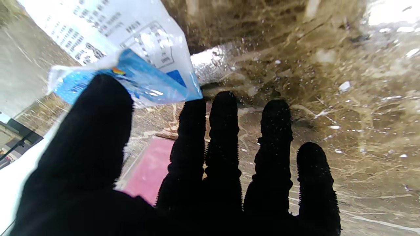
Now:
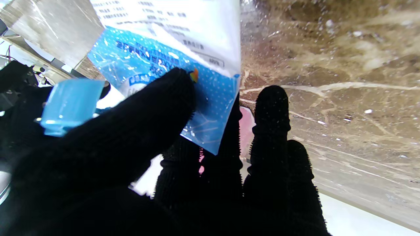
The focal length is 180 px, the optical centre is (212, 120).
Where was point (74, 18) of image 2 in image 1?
[16, 60]
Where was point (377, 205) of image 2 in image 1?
out of view
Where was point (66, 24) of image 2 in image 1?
[7, 67]
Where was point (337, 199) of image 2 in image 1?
out of view
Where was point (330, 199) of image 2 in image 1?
out of view
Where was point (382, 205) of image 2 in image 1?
out of view
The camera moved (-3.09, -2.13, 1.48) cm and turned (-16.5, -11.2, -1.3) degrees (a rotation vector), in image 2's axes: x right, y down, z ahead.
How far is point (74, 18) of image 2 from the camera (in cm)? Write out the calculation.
In image 1: (16, 60)
Lens distortion: too large to triangulate
Estimated depth ≈ 23.6 cm
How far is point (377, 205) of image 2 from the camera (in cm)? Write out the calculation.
In image 1: out of view, so can't triangulate
Estimated depth ≈ 34.3 cm
